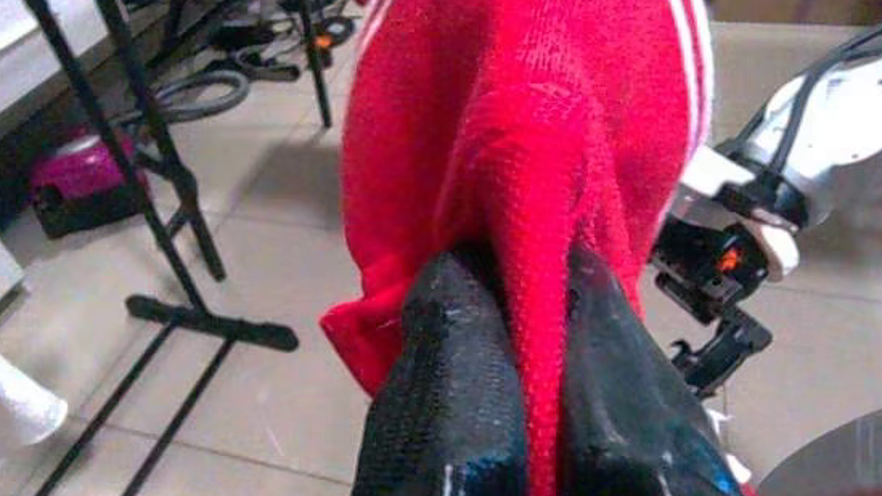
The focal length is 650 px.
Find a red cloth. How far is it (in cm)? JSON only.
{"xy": [529, 103], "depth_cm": 8.0}
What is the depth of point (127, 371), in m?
1.18
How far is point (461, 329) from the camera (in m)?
0.07
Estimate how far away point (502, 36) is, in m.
0.10
